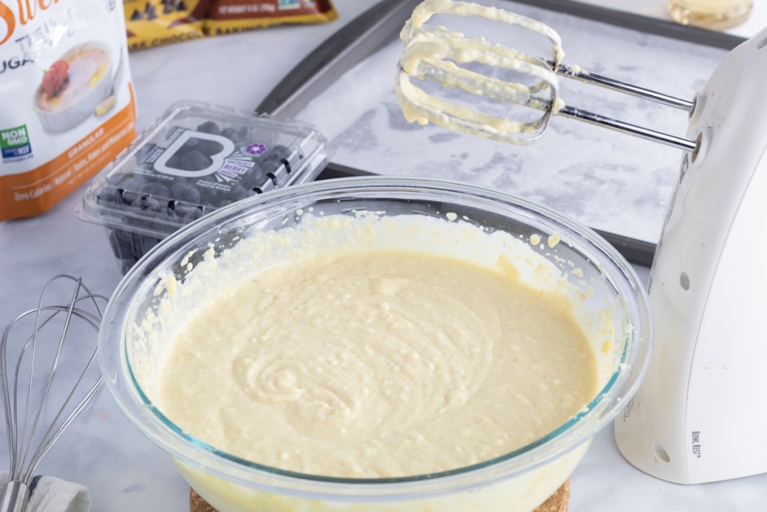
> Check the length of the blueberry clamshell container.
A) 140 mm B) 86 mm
A
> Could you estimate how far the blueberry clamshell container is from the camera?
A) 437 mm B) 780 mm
B
